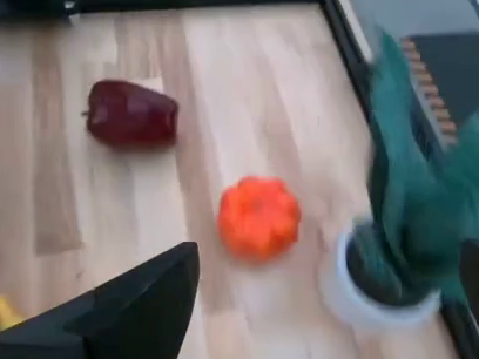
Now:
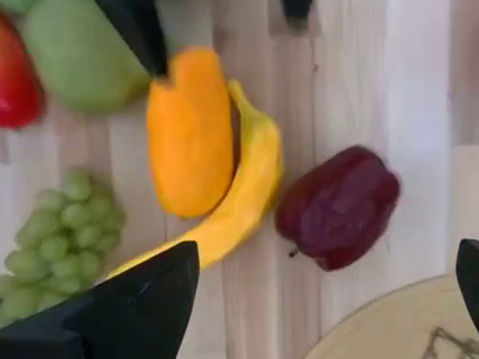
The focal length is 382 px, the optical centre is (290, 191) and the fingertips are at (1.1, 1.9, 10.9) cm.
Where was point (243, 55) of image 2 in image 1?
[9, 272]
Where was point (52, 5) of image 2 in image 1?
out of view
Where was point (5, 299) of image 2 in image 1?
out of view
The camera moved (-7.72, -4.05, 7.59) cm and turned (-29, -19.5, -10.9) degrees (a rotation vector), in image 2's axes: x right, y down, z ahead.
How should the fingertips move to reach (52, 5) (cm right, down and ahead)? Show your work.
Same point in image 1: out of view, so can't triangulate
Estimated depth ≈ 25.1 cm
Right of the camera ≈ -15.9 cm
Down from the camera ≈ -12.4 cm
From the fingertips = (right, down, depth) - fingertips = (-15.9, -12.4, 25.1) - (1.1, 1.9, 10.9) = (-17.0, -14.3, 14.2) cm
Between the fingers? no
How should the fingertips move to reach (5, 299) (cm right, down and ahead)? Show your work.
Same point in image 1: out of view, so can't triangulate
Estimated depth ≈ 25.9 cm
Right of the camera ≈ -19.6 cm
Down from the camera ≈ 7.4 cm
From the fingertips = (right, down, depth) - fingertips = (-19.6, 7.4, 25.9) - (1.1, 1.9, 10.9) = (-20.7, 5.5, 15.0) cm
Between the fingers? no
